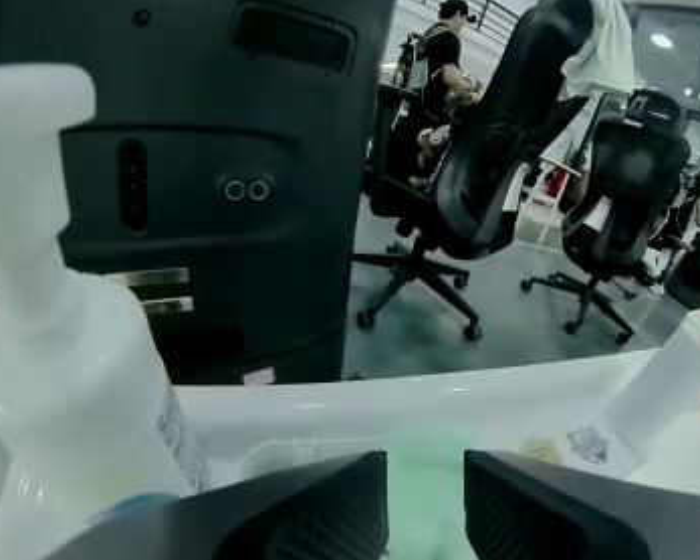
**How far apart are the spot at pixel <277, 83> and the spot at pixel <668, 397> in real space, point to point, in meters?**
0.457 m or so.

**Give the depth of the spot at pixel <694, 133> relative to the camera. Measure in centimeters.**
Roughly 236.4 cm.

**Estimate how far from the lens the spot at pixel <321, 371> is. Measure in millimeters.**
Depth: 559 mm.

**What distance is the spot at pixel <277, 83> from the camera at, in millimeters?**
Close to 288 mm.

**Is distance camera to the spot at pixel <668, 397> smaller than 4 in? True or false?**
false

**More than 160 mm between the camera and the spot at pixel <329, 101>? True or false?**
true

